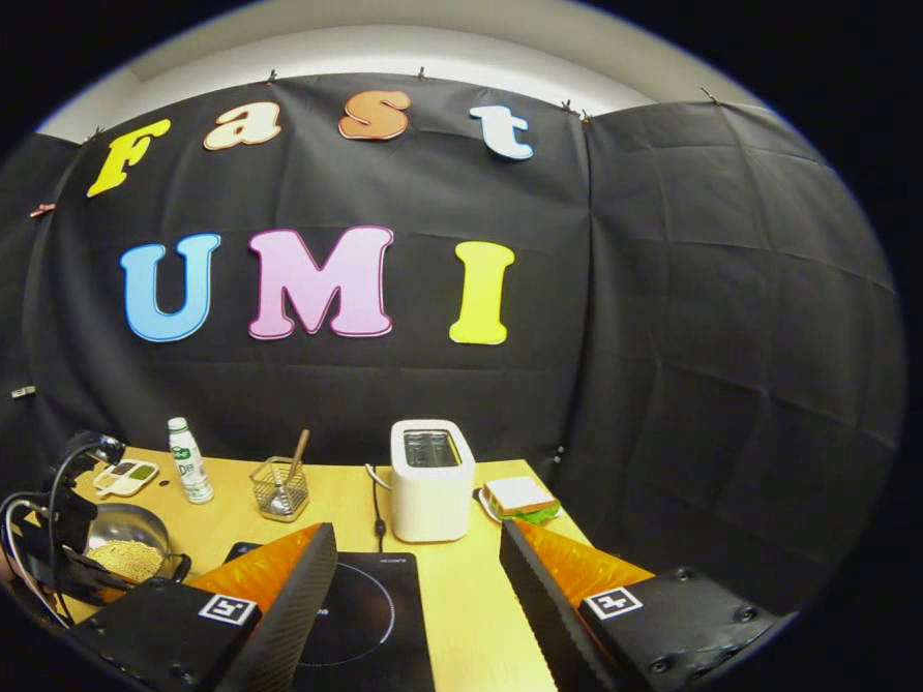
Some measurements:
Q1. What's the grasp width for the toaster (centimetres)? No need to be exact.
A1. 12 cm.

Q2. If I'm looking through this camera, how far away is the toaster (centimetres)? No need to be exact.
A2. 52 cm.

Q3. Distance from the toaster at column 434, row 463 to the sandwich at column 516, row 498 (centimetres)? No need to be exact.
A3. 19 cm.

